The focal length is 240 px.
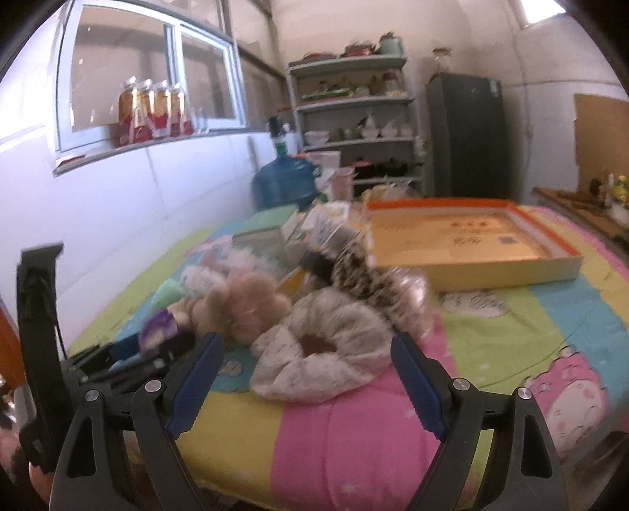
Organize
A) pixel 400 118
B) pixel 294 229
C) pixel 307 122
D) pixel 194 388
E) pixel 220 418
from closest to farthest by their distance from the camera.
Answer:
pixel 194 388 → pixel 220 418 → pixel 294 229 → pixel 400 118 → pixel 307 122

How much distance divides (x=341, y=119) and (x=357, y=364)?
7.453 feet

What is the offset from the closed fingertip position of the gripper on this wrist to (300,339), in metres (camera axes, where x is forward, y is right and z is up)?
(0.048, -0.008, -0.016)

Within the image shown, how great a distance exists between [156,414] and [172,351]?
0.113 metres

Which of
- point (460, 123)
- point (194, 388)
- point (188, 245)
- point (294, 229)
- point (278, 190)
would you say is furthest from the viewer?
point (460, 123)

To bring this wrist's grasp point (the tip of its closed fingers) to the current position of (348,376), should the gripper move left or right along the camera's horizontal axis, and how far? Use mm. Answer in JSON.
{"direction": "right", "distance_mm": 23}

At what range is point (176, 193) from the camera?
554mm

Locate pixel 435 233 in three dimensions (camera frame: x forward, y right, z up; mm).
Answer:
(330, 191, 54)

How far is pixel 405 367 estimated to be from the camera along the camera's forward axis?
93 mm

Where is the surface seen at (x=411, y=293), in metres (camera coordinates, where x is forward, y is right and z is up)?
(0.167, 0.075, -0.018)

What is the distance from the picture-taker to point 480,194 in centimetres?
153.6

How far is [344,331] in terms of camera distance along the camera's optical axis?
0.158 m

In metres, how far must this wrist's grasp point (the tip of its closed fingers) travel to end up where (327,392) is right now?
0.046

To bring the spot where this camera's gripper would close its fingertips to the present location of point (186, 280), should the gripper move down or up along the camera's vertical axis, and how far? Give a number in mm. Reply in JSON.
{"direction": "up", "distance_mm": 25}

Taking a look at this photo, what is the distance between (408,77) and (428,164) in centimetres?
86.0

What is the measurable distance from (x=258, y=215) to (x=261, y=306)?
0.604 ft

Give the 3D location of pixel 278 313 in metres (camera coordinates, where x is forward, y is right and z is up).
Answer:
(0.181, -0.023, -0.034)

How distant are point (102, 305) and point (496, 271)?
0.589m

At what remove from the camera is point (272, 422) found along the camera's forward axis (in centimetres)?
14.0

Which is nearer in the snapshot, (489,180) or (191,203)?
(191,203)

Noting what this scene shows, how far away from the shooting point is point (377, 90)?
168.5cm

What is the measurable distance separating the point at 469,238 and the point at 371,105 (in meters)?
2.012

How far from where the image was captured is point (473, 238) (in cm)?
29.6

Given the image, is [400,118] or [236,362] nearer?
[236,362]

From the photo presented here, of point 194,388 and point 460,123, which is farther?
point 460,123

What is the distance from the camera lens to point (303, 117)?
194.9 centimetres

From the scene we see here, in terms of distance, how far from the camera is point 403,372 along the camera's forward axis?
9.3 cm
